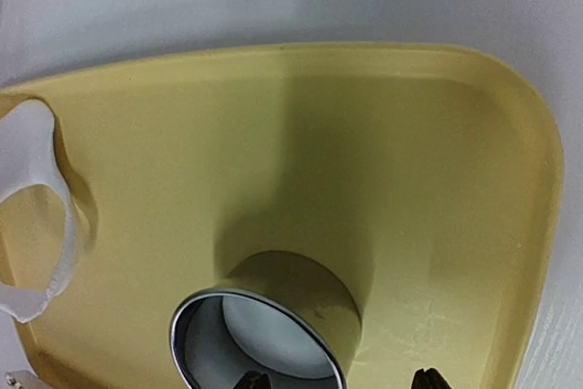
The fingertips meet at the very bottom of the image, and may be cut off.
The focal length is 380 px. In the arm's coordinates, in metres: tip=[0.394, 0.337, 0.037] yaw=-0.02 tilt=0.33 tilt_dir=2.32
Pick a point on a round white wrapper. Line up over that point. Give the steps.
Round white wrapper: pixel (64, 247)
Where the gripper would land: (375, 317)
Offset right in the picture ≈ -0.150 m
Offset up in the picture ≈ 0.012 m
Picture right, in the arm's axes = (cos(yaw), sin(yaw)) = (cos(-0.02), sin(-0.02)) = (1.000, -0.020)
Picture up, in the arm's axes = (-sin(yaw), cos(yaw)) = (0.020, 1.000)
Move = offset right × picture right + offset up × picture up = -0.150 × (1.000, -0.020) + 0.012 × (0.020, 1.000) = (-0.150, 0.015) m
Goal = tip + move = (0.394, 0.337) + (-0.150, 0.015) = (0.244, 0.352) m
Distance to move = √((-0.150)² + 0.015²) = 0.151 m
Lined up before moving (within 0.02 m)? 0.151 ≥ 0.02, so no
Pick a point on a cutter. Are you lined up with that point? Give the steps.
Cutter: pixel (289, 310)
Where the gripper would land: (375, 317)
Offset right in the picture ≈ -0.019 m
Offset up in the picture ≈ 0.019 m
Picture right, in the arm's axes = (cos(yaw), sin(yaw)) = (cos(-0.02), sin(-0.02)) = (1.000, -0.020)
Picture up, in the arm's axes = (-sin(yaw), cos(yaw)) = (0.020, 1.000)
Move = offset right × picture right + offset up × picture up = -0.019 × (1.000, -0.020) + 0.019 × (0.020, 1.000) = (-0.019, 0.019) m
Goal = tip + move = (0.394, 0.337) + (-0.019, 0.019) = (0.375, 0.356) m
Distance to move = √((-0.019)² + 0.019²) = 0.027 m
Lined up (within 0.02 m)? 0.027 ≥ 0.02, so no
